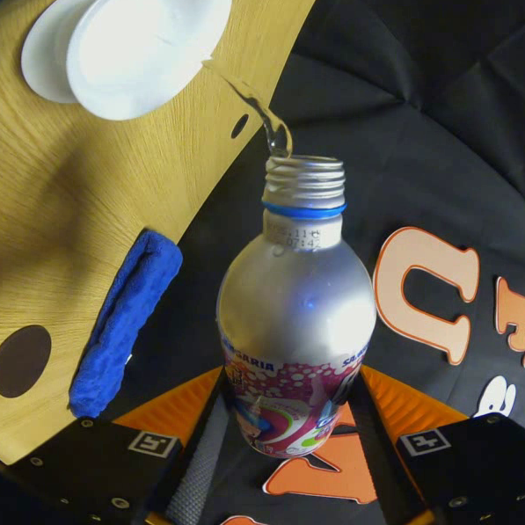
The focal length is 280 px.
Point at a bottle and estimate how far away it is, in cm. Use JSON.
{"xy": [297, 314], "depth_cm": 8.5}
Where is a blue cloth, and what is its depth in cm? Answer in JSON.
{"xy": [153, 261], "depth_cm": 30.4}
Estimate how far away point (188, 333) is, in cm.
45.3
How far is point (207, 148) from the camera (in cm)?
38.7
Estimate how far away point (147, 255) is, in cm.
30.4
